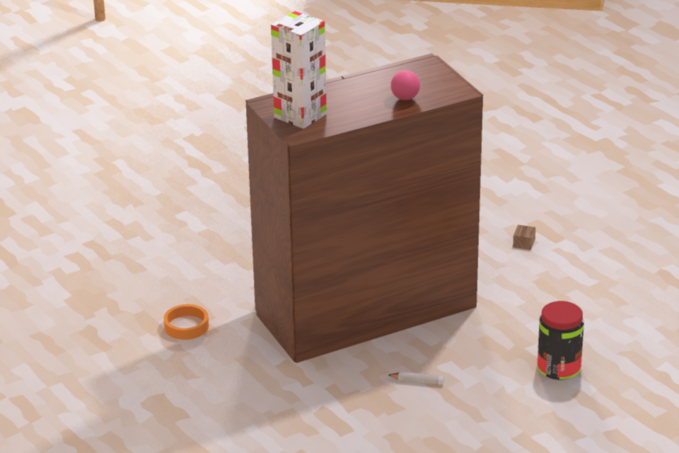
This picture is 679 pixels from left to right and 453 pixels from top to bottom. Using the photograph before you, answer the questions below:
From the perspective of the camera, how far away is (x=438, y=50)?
16.278ft

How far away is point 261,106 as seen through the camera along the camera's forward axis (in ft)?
12.170

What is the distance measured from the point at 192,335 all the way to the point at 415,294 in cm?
46.1

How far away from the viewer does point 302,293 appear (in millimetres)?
3769

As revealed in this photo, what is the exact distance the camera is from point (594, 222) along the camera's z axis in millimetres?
4270

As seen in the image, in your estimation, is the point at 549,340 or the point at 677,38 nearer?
the point at 549,340

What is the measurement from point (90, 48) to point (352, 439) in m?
1.736

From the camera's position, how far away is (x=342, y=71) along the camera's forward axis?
4.872 m

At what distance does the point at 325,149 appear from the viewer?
142.58 inches

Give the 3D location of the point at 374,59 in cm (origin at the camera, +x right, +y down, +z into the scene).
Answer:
(8.9, -42.4, 492.4)

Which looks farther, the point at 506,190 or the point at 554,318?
the point at 506,190

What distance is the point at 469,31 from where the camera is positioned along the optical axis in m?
5.049

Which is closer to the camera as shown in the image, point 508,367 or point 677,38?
point 508,367

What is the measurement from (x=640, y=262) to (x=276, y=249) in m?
0.846

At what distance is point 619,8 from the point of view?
515.1 cm

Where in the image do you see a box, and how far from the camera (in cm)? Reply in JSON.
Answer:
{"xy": [298, 69], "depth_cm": 357.0}

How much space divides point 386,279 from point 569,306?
1.208ft

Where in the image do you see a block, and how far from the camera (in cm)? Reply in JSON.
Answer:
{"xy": [524, 237], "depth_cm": 416.9}

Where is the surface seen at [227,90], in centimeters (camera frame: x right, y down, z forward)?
(-27.8, -33.6, 479.7)
